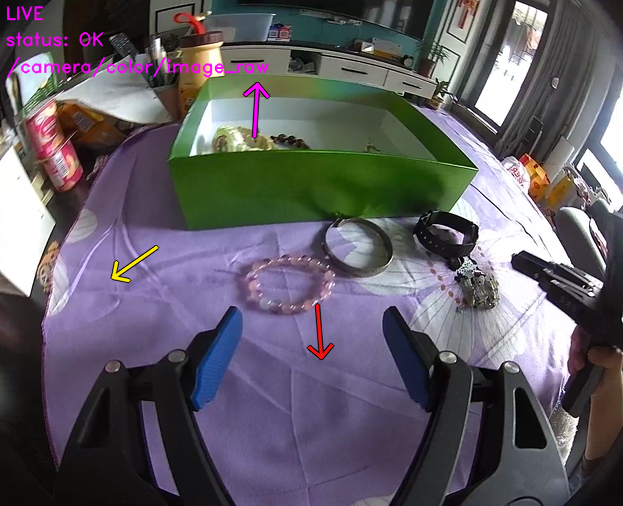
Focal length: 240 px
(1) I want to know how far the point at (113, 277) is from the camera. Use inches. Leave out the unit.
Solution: 5.5
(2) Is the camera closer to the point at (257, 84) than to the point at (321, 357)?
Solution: no
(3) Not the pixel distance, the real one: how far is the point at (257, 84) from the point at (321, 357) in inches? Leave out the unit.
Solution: 12.5
